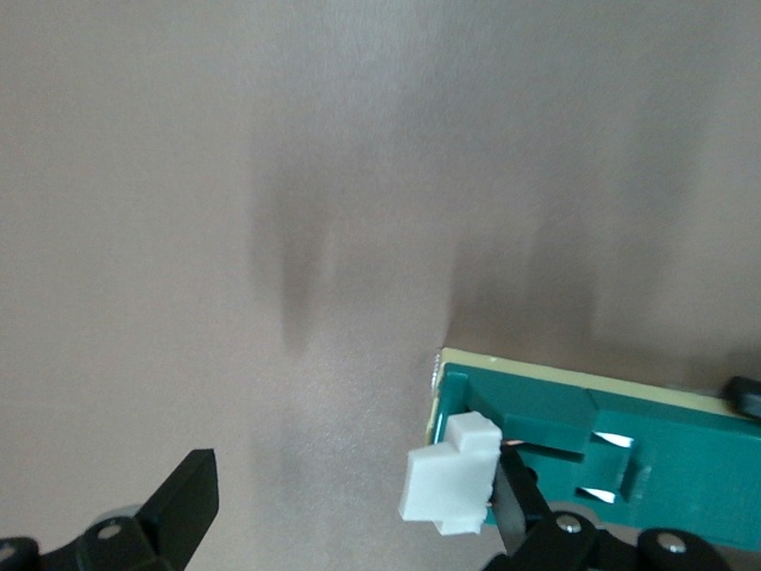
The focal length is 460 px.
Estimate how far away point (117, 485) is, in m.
0.217
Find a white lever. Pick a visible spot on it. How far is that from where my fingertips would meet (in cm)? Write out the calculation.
Where the fingertips would meet: at (353, 454), depth ≈ 16.4 cm
White lever: at (452, 488), depth ≈ 13.7 cm
Ahead = object depth - fingertip depth = 13.7 - 16.4 = -2.7 cm
Right of the fingertips ≈ 3.1 cm
Down from the fingertips ≈ 0.0 cm
Total distance = sqrt(ahead^2 + right^2 + down^2) = sqrt((-2.7)^2 + 3.1^2 + 0.0^2) = 4.1 cm
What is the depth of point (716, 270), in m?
0.165
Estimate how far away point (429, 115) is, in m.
0.164
